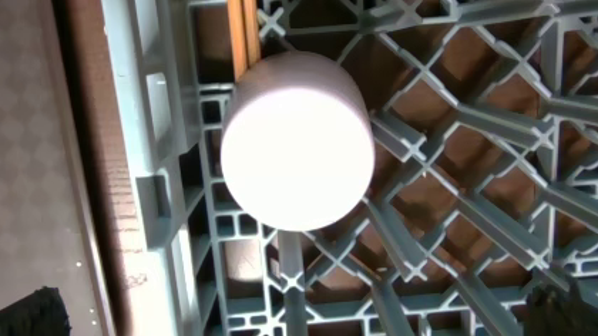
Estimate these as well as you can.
[request] I'm trying to figure out how much farther back pixel (207, 160) is than pixel (279, 59). Any idea?
[reply] 1.6 inches
[request] camera to pixel (509, 168) distance pls
[reply] 10.3 inches
[request] How far is pixel (217, 211) from me, looking through this camera?
[reply] 10.6 inches
[request] Depth reading at pixel (484, 252)?
[reply] 11.3 inches
[request] How far back from the lens is pixel (536, 215)?
[reply] 11.0 inches
[request] What distance separates pixel (557, 195) from pixel (509, 168)?
[reply] 1.3 inches
[request] Depth of pixel (557, 195) from the viewer?
[reply] 10.4 inches
